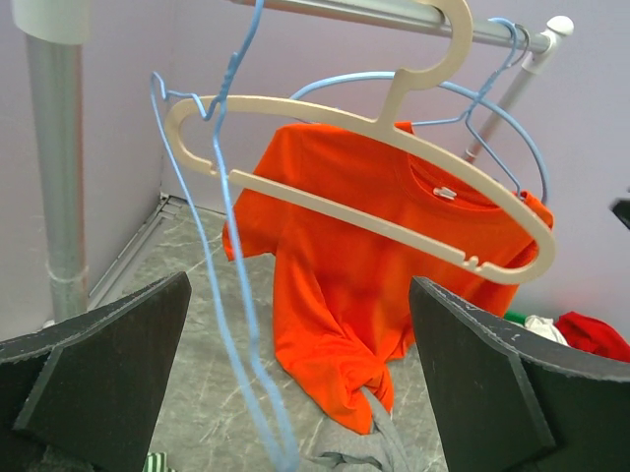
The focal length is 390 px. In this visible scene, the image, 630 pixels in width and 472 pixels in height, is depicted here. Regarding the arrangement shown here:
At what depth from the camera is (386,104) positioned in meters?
0.342

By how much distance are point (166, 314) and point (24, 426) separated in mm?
62

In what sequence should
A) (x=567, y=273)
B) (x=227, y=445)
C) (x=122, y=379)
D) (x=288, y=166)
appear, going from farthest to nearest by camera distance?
(x=567, y=273) → (x=227, y=445) → (x=288, y=166) → (x=122, y=379)

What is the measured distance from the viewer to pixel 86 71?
0.441 meters

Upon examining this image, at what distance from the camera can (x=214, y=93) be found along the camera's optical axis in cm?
69.2

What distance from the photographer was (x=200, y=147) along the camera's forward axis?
779 millimetres

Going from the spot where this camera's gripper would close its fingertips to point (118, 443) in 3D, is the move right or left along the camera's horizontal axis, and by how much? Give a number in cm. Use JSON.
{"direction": "left", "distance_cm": 4.4}

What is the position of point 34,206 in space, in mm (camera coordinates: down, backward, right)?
(-36, -438, -320)

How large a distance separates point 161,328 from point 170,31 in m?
0.639

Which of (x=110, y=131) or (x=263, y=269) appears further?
(x=263, y=269)

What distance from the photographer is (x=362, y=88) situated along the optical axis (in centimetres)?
66.3

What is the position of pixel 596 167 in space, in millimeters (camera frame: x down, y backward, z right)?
(-126, -676, 501)

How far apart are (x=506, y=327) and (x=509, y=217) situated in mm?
481

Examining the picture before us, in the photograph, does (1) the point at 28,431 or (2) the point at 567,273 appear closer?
(1) the point at 28,431

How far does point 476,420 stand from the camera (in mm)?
88

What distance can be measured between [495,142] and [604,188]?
0.226m

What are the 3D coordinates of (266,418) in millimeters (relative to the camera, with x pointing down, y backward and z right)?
(273, -580, -72)

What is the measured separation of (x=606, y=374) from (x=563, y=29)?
1.766 feet

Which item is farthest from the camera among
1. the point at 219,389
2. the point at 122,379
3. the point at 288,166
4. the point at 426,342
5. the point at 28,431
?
the point at 219,389

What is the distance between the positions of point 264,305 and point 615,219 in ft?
2.279

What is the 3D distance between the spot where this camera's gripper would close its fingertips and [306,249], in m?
0.431

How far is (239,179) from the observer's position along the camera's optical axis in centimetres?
41.5

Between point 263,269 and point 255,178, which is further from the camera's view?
point 263,269

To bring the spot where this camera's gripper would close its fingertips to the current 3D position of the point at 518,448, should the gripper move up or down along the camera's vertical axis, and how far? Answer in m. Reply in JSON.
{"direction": "down", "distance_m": 0.022}

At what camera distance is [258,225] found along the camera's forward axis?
549 millimetres

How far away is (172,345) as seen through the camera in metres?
0.133

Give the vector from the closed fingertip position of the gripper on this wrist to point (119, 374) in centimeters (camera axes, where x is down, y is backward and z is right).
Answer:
(1.7, 5.2, -4.4)
